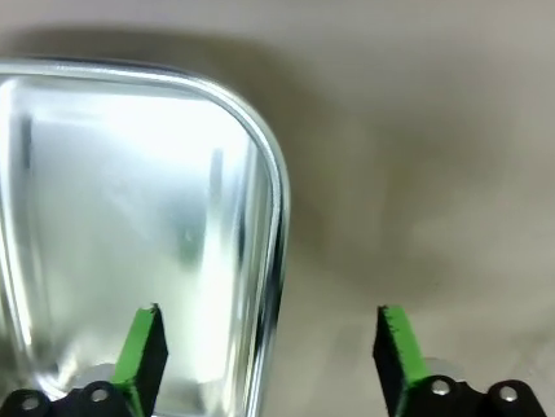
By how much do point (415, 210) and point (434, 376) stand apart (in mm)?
71

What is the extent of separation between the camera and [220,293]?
0.581ft

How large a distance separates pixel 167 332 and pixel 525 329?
6.02 inches

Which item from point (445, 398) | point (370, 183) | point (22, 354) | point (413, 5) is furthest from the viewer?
point (22, 354)

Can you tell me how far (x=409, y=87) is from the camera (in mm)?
145

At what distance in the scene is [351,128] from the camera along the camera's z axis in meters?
0.152

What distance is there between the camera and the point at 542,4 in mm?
131

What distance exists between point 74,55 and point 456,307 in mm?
172

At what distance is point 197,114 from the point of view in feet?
0.495

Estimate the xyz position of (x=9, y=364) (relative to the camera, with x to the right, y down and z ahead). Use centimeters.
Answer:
(-12.2, 7.4, 18.4)

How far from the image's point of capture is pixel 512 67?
0.460ft

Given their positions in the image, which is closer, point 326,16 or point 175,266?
point 326,16

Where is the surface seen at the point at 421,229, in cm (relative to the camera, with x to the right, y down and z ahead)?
(5.2, 0.8, 16.4)

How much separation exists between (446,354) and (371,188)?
0.084m

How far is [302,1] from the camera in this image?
137 millimetres

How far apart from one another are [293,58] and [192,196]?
0.193 feet

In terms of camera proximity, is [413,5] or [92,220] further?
[92,220]

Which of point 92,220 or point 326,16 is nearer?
point 326,16

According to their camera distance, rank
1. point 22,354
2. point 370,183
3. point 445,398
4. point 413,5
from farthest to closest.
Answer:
point 22,354 → point 370,183 → point 413,5 → point 445,398

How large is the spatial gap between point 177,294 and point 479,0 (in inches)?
5.99

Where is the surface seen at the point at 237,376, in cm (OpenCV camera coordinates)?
(-1.6, 7.2, 19.3)

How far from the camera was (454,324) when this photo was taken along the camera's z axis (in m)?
0.180

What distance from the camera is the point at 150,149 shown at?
0.157 meters
